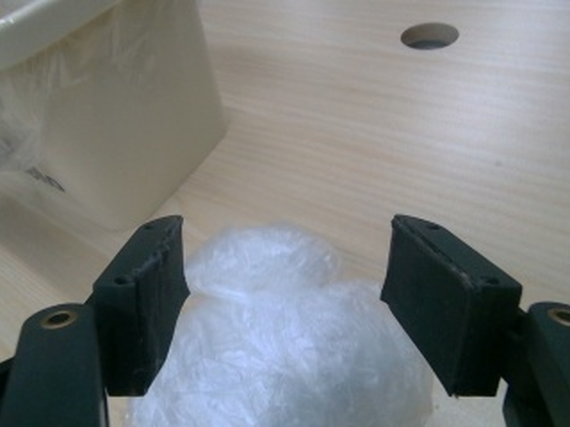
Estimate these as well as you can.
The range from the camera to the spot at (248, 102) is 0.353 meters.
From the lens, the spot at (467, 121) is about 0.295 meters away.
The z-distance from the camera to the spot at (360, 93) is 0.335 meters.
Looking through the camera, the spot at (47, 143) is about 0.203 meters away.
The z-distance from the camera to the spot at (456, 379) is 0.076 meters.
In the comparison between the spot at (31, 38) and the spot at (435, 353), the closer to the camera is the spot at (435, 353).
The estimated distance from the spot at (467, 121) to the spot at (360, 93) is 0.087 meters.
